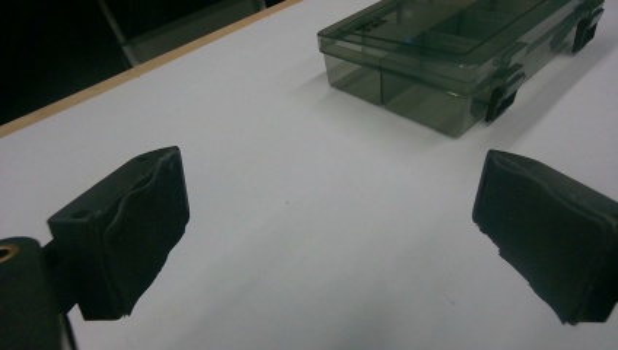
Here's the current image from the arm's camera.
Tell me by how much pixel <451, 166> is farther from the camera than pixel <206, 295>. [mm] 35 millimetres
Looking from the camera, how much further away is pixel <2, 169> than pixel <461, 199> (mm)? 103 millimetres
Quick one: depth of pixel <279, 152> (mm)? 228 millimetres
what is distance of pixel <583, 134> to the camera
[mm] 191 millimetres
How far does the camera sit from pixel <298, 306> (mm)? 143 millimetres
